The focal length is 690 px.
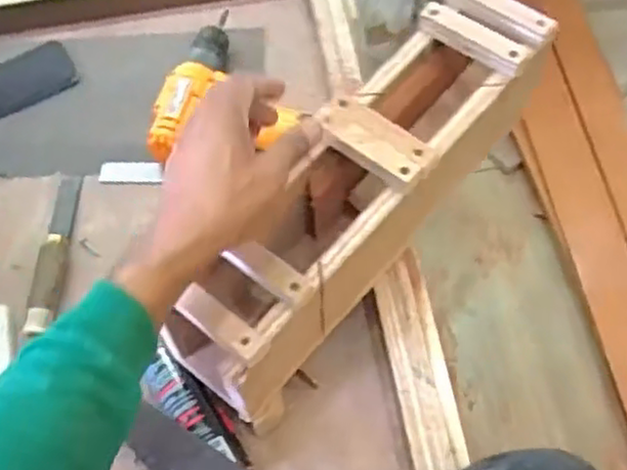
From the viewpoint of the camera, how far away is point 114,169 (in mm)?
789

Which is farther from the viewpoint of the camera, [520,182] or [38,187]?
[520,182]

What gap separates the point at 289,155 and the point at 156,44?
427mm

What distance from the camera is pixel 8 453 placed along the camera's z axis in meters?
0.36

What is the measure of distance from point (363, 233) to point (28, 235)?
396 mm

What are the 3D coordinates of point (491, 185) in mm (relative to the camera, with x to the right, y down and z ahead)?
(297, -77, 1186)

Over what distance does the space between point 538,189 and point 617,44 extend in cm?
30.9

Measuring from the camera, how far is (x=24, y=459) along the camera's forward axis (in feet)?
1.18

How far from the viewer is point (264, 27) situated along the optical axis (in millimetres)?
882

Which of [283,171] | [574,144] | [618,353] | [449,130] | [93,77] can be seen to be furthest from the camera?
[574,144]

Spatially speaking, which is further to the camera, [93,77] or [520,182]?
[520,182]

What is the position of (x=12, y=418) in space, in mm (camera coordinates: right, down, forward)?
(-167, 102, 374)

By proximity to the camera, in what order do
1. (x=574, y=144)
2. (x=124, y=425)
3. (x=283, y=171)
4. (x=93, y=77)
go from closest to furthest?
(x=124, y=425)
(x=283, y=171)
(x=93, y=77)
(x=574, y=144)

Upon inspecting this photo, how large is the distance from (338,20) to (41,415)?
23.74 inches

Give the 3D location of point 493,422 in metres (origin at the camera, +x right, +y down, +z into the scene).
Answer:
(0.261, 0.274, 0.977)

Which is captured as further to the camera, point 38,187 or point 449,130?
point 38,187

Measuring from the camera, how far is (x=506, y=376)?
101.0cm

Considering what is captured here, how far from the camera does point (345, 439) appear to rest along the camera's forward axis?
2.113ft

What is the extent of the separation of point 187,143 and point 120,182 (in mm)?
319

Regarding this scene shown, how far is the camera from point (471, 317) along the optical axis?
3.476ft

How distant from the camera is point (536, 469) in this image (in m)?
0.50

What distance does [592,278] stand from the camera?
40.72 inches

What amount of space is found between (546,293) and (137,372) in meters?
0.80
